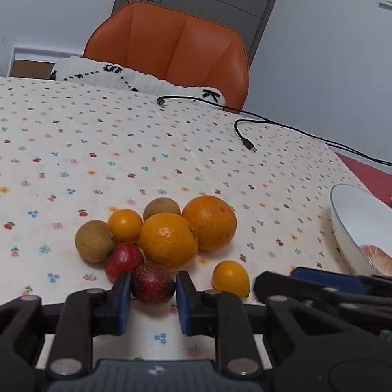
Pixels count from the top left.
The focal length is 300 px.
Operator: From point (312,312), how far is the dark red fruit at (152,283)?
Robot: Roughly 82 mm in a straight line.
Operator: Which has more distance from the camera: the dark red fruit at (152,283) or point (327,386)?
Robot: The dark red fruit at (152,283), it's more distant.
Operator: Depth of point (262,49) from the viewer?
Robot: Its depth is about 1628 mm.
